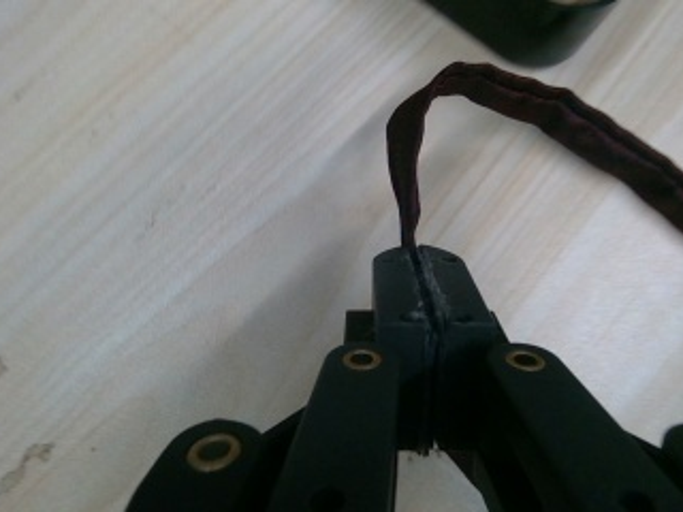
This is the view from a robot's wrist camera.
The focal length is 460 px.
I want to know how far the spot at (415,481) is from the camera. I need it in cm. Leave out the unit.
13
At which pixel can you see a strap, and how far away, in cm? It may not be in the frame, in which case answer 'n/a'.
(605,150), 13 cm
